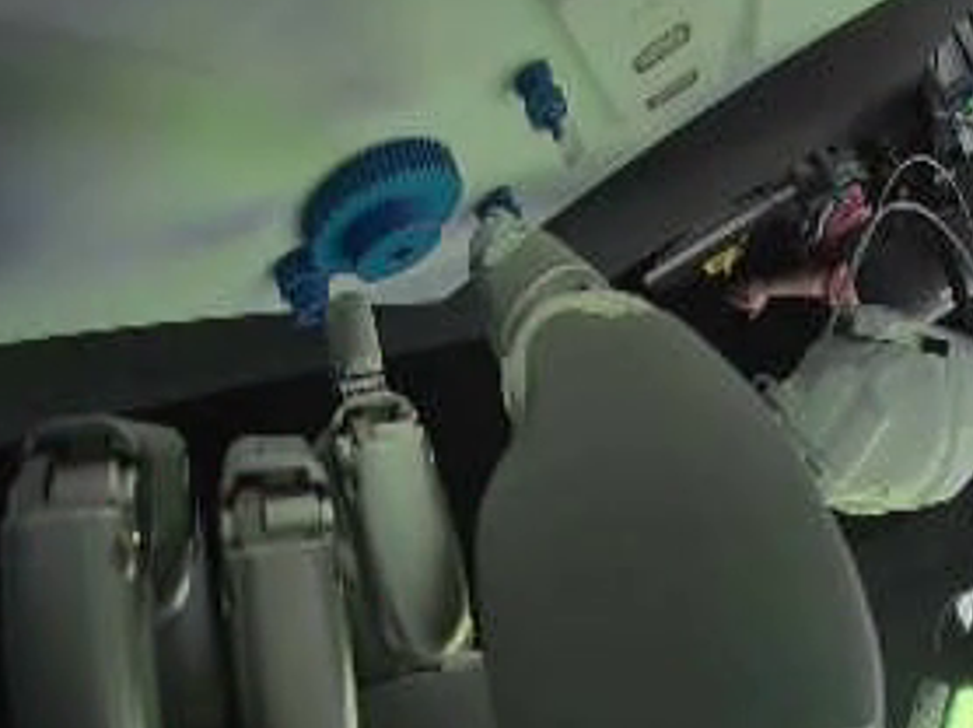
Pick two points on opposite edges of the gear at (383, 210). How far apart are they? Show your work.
Real size ≈ 5.7 cm
Opposite edges: (310, 247), (460, 172)
Apparent size = √((460 - 310)² + (247 - 172)²) = 168 px
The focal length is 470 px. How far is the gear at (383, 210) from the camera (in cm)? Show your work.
Depth = focal length × real size / apparent size = 470 × 5.7 / 168 = 15.9 cm
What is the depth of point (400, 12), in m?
0.097
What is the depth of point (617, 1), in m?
0.114
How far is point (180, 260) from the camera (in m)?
0.136
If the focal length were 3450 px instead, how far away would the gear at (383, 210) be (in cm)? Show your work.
Depth = focal length × real size / apparent size = 3450 × 5.7 / 168 = 117.1 cm
